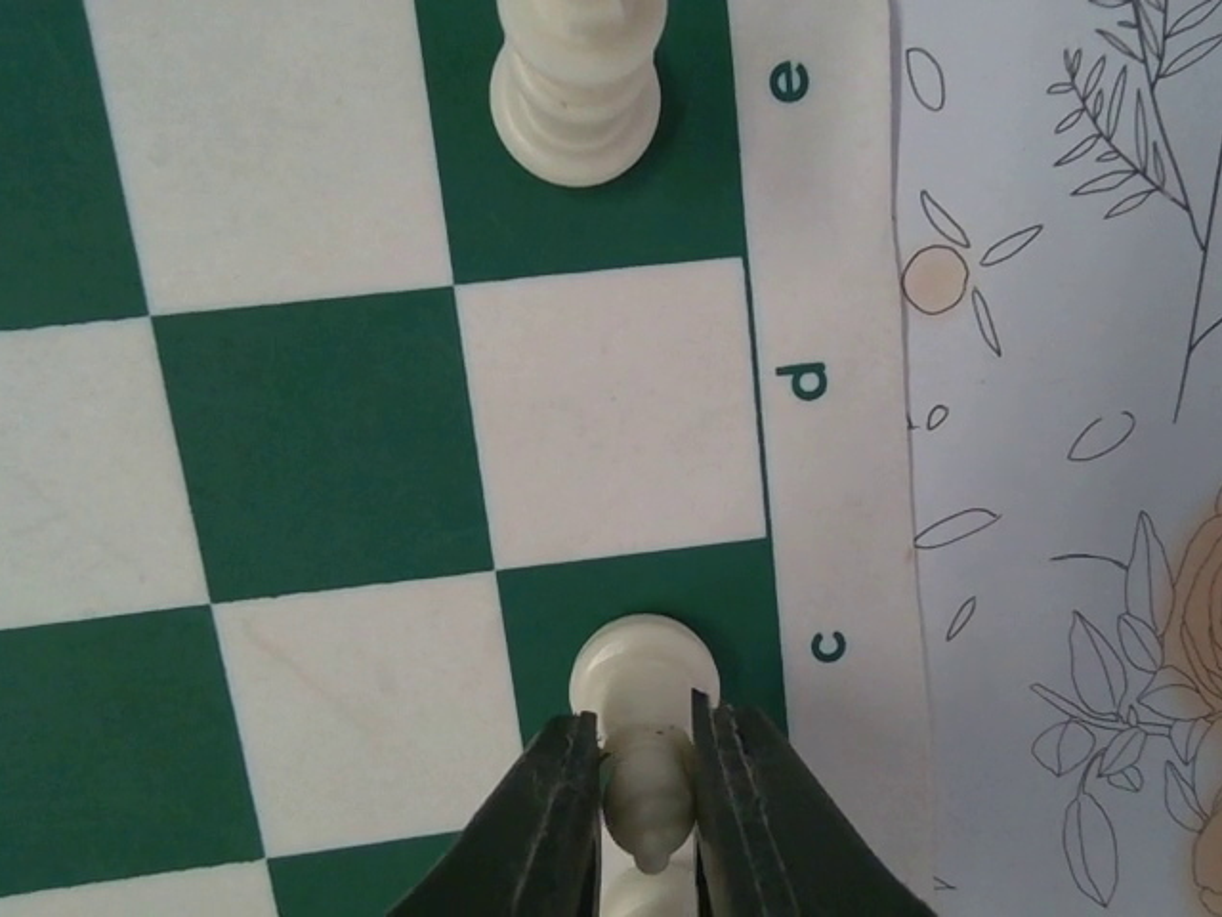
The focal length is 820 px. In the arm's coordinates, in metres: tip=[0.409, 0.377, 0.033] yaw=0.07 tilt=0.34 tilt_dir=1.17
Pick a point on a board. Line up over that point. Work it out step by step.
Board: at (312, 440)
Going straight down, the gripper lands at: (663, 757)
Gap right in the picture ≈ -0.042 m
Gap up in the picture ≈ 0.036 m
Picture right, in the arm's axes = (cos(yaw), sin(yaw)) = (cos(0.07), sin(0.07)) = (0.998, 0.070)
Picture up, in the arm's axes = (-sin(yaw), cos(yaw)) = (-0.070, 0.998)
Move = gap right × picture right + gap up × picture up = -0.042 × (0.998, 0.070) + 0.036 × (-0.070, 0.998) = (-0.044, 0.033) m
New position = tip + move = (0.409, 0.377) + (-0.044, 0.033) = (0.365, 0.410) m
Length of the move = √((-0.044)² + 0.033²) = 0.055 m
Already lined up (within 0.02 m)? 0.055 ≥ 0.02, so no
